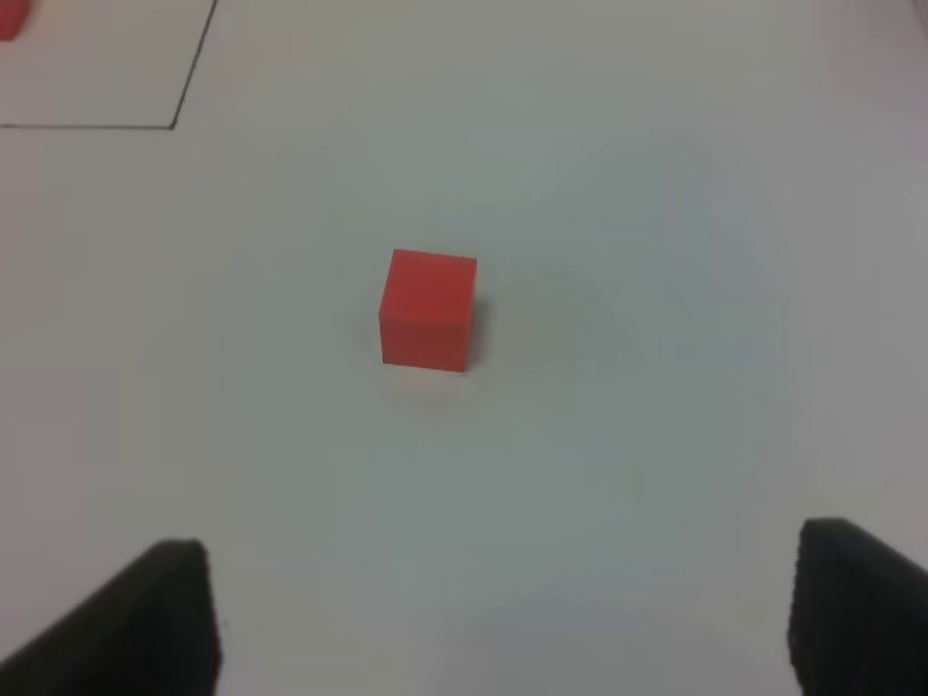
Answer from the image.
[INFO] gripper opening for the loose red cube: 40 mm
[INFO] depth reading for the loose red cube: 384 mm
